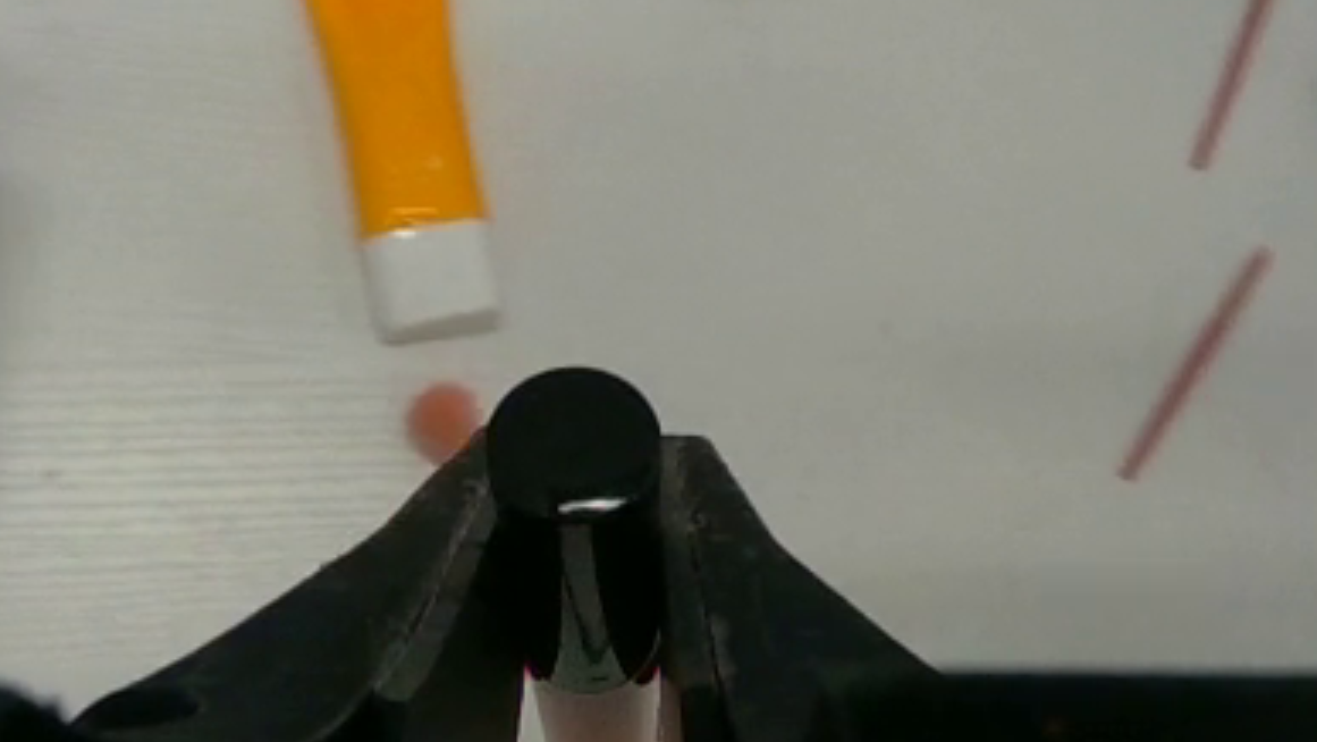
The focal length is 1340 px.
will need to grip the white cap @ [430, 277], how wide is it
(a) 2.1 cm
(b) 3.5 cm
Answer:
b
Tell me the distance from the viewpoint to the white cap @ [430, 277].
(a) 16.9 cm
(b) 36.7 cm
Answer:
b
